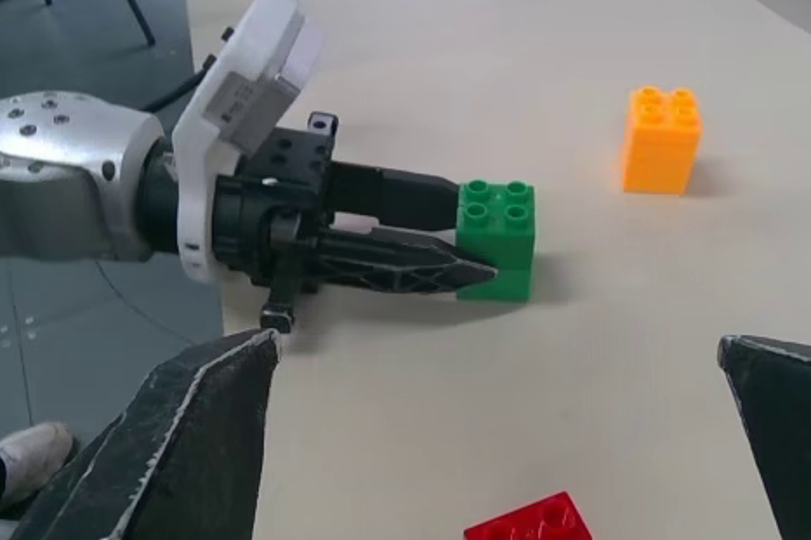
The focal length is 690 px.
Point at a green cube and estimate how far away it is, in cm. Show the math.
Position in the image: (494, 212)
Opposite edges: (495, 184), (495, 299)
Span in pixels = 299 - 184 = 115 px
True span ≈ 4.7 cm
Distance = focal length · true span / span in pixels = 690 · 4.7 / 115 = 28.2 cm
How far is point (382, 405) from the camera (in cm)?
25.2
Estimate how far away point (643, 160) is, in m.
0.322
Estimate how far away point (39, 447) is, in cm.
98.6
